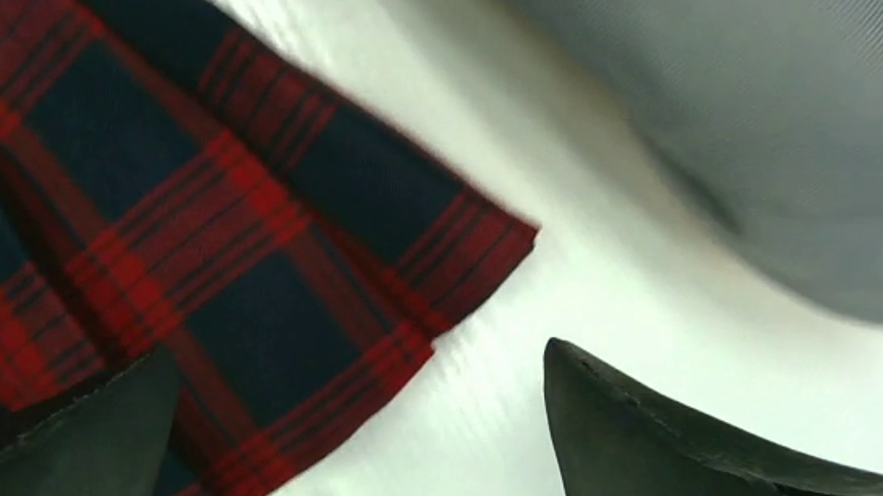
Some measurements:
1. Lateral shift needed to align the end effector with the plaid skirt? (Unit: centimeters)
8.0 cm left
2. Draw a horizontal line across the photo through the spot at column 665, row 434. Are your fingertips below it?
no
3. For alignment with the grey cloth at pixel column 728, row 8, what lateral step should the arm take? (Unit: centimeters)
8.0 cm right
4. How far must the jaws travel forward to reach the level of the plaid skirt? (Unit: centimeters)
6.8 cm
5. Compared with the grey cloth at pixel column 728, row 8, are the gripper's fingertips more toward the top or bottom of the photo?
bottom
